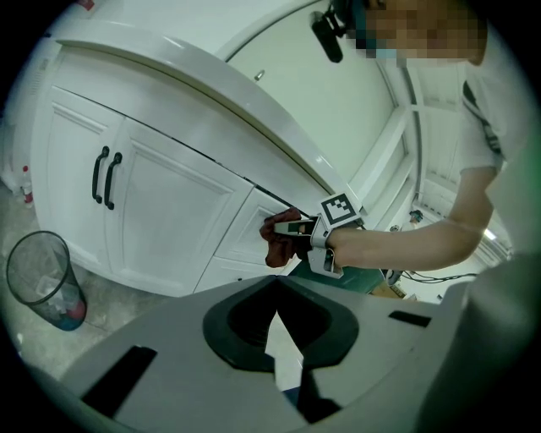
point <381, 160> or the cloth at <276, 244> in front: The cloth at <276, 244>.
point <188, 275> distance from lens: 0.327 m.
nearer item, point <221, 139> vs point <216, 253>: Point <221, 139>.
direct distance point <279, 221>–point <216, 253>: 0.191 m.
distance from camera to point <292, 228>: 0.281 m.
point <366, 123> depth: 0.982 m.
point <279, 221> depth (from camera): 0.315 m.
